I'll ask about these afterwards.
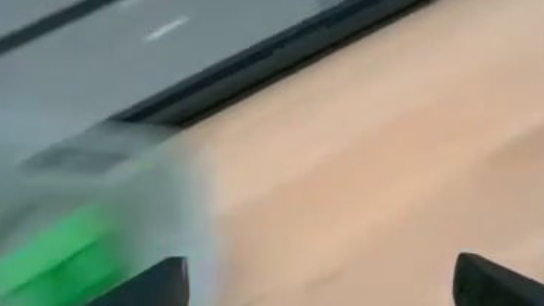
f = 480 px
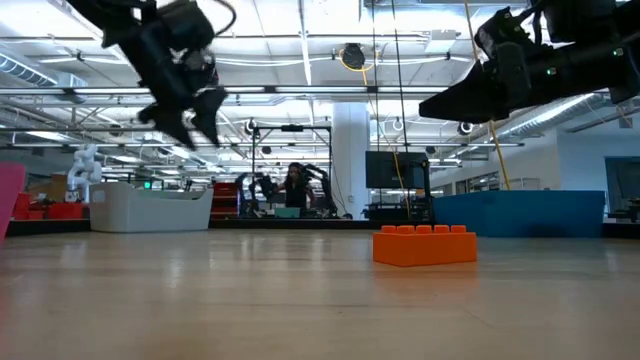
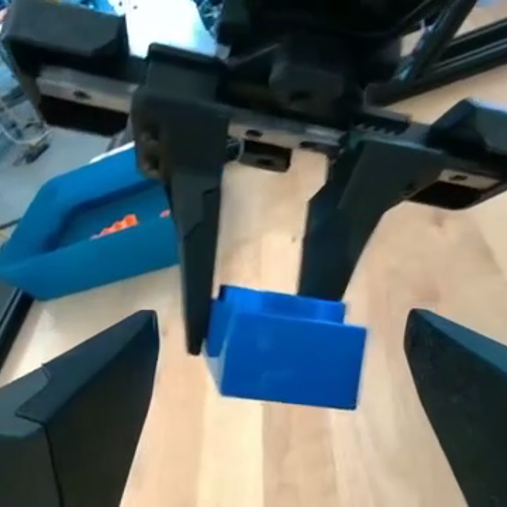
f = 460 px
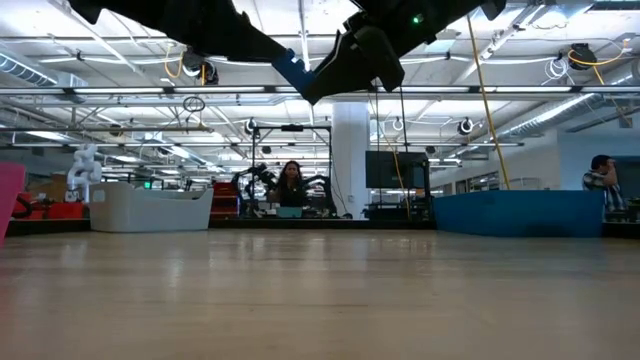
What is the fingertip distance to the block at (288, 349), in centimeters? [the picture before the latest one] 0.4 cm from the fingertips.
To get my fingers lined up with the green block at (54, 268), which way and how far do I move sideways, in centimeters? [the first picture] Should be 11.6 cm to the left.
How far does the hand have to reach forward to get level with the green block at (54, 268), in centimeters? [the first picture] Approx. 10.3 cm.
